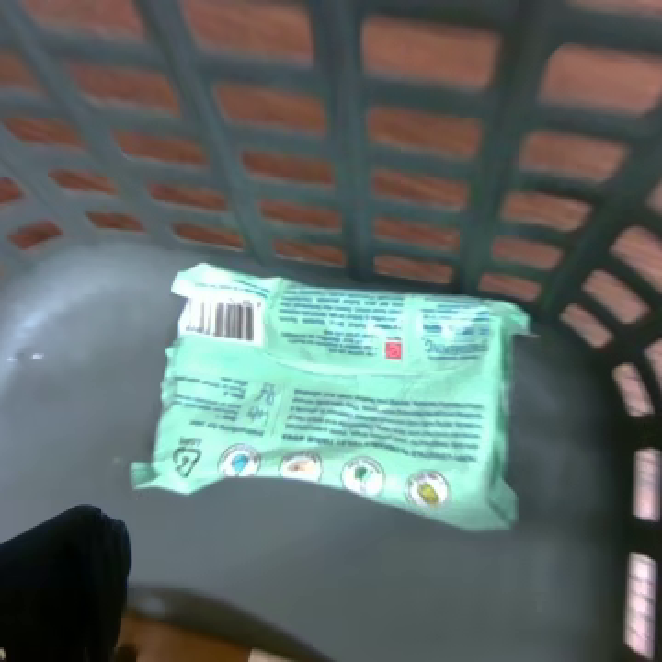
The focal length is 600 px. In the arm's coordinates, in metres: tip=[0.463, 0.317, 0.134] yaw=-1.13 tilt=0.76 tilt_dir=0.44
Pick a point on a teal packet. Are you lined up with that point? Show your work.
Teal packet: at (337, 385)
Going straight down, the gripper lands at: (400, 531)
Error right in the picture ≈ -0.020 m
Error up in the picture ≈ 0.045 m
Picture right, in the arm's axes = (cos(yaw), sin(yaw)) = (cos(-1.13), sin(-1.13)) = (0.427, -0.904)
Picture up, in the arm's axes = (-sin(yaw), cos(yaw)) = (0.904, 0.427)
Move = error right × picture right + error up × picture up = -0.020 × (0.427, -0.904) + 0.045 × (0.904, 0.427) = (0.032, 0.037) m
New position = tip + move = (0.463, 0.317) + (0.032, 0.037) = (0.495, 0.354) m
Distance to move = √(0.032² + 0.037²) = 0.049 m
Lined up (within 0.02 m)? 0.049 ≥ 0.02, so no
